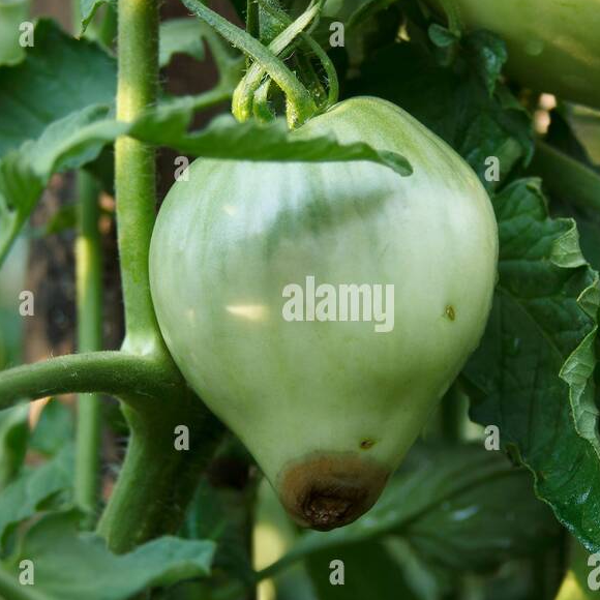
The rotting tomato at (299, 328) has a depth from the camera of 40.1 cm.
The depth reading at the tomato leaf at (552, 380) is 45.5 cm.
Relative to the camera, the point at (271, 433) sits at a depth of 41.8 cm.
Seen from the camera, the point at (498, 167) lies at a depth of 46.4 cm.
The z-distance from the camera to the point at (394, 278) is 40.0 cm.
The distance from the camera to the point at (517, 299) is 46.0 cm.
